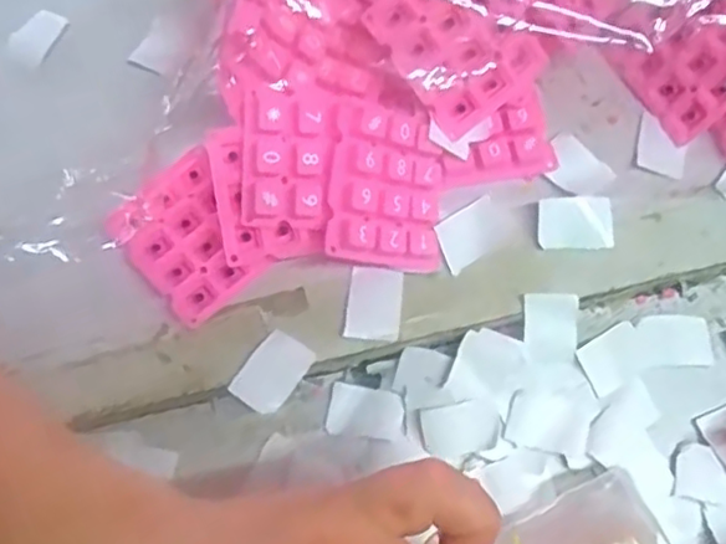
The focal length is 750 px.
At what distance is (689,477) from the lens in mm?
277

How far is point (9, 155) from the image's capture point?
314 millimetres

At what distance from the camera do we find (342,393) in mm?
295

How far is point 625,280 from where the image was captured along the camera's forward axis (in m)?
0.291

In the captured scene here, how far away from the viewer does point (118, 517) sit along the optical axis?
0.205m

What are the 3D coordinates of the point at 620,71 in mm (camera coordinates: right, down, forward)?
(110, -85, 318)

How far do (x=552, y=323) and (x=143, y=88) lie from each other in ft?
0.653

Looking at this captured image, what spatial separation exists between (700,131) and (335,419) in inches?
7.33

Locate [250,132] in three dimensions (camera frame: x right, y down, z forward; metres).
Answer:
(-0.041, -0.050, 0.269)

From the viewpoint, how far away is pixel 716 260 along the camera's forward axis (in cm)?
29.3

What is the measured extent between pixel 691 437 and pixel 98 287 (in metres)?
0.235

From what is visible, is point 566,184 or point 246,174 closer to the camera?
point 246,174

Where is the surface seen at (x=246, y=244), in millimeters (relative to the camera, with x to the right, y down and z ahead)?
(-44, -11, 281)

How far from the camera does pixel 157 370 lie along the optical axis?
283 mm

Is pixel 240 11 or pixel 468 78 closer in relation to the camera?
pixel 240 11

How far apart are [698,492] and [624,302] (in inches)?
2.98

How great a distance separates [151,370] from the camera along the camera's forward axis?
0.283m

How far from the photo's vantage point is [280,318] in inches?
11.36

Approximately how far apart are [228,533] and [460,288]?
0.135m

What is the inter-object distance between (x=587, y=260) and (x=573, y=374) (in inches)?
1.77

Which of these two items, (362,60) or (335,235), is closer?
(335,235)
